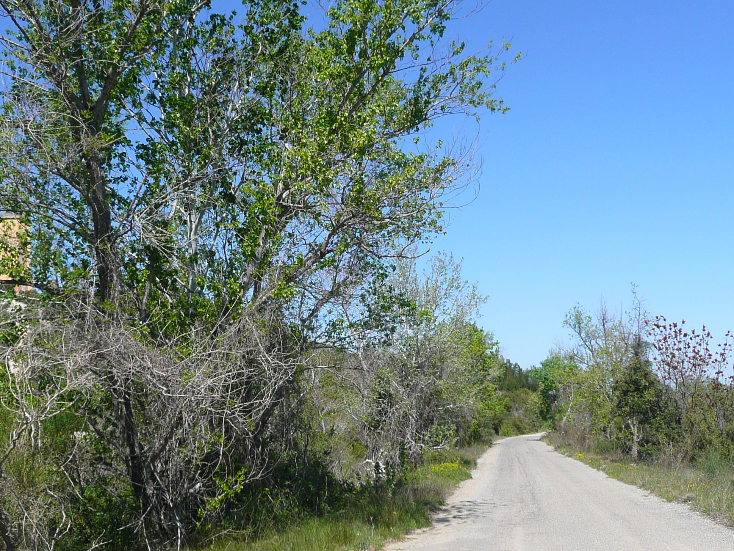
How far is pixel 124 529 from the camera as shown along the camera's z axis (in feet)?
35.2

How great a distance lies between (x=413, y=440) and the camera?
21.0 meters

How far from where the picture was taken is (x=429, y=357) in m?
23.0

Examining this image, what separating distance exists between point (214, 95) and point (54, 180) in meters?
3.24

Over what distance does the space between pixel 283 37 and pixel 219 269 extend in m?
4.41

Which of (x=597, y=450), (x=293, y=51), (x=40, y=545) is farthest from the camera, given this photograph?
(x=597, y=450)

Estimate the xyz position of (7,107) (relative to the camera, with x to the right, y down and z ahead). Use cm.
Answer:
(-517, -242, 972)

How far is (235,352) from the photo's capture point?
987 cm

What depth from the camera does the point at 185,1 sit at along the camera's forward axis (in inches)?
437

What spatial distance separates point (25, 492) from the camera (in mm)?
9221

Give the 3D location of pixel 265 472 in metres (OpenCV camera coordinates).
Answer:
(-1.78, 3.42, 12.15)

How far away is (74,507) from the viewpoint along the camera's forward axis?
10.6 meters

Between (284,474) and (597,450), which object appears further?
(597,450)

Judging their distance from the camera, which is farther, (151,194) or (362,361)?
(362,361)

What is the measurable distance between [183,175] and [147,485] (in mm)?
4863

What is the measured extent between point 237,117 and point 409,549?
756 cm

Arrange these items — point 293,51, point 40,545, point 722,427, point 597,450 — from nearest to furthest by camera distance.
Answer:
point 40,545, point 293,51, point 722,427, point 597,450

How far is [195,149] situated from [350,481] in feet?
27.3

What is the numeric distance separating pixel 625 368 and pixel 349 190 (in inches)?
777

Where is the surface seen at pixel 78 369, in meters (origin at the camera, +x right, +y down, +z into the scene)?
(-3.77, 1.22, 8.98)

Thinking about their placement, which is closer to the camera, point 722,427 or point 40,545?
point 40,545

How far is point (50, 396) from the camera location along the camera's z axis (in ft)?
29.1

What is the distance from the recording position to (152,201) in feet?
34.5
